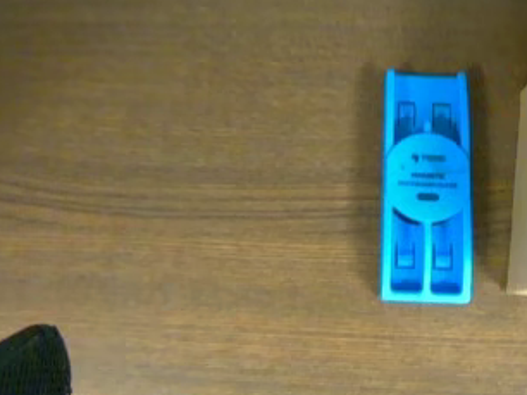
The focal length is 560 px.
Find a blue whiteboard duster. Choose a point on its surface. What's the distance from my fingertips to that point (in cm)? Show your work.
Where the fingertips would meet: pixel (342, 351), depth ≈ 9.5 cm
Blue whiteboard duster: pixel (427, 168), depth ≈ 34.0 cm
Forward = object depth − fingertip depth = 34.0 − 9.5 = 24.5 cm
Right of the fingertips ≈ 4.9 cm
Down from the fingertips ≈ -2.5 cm
Total distance = √(forward² + right² + down²) = √(24.5² + 4.9² + (-2.5)²) = 25.1 cm
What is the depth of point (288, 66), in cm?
39.0
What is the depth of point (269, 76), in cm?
38.8
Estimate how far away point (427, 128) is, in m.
0.349
